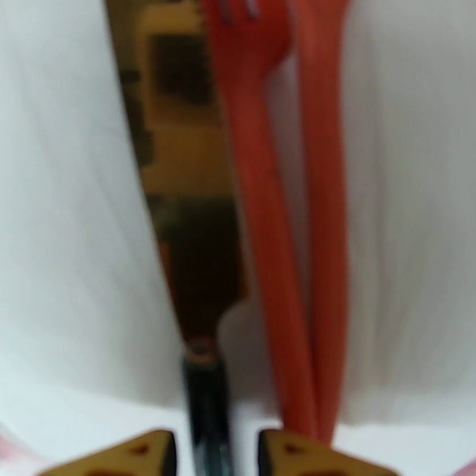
Input: If you rotated this photo by 180 degrees, would the knife seen at (194, 256) be the lower of the two, compared with the orange fork seen at (258, 169)?
Output: no
Input: If you nudge a selection box from the knife seen at (194, 256) to the orange handle seen at (327, 210) on this image using arrow keys, do you press right or left?
Output: right
Input: Counting items across the picture from one side, which side, right or left, should you count from for the knife seen at (194, 256) to be counted before the orange handle seen at (327, 210)?
Output: left
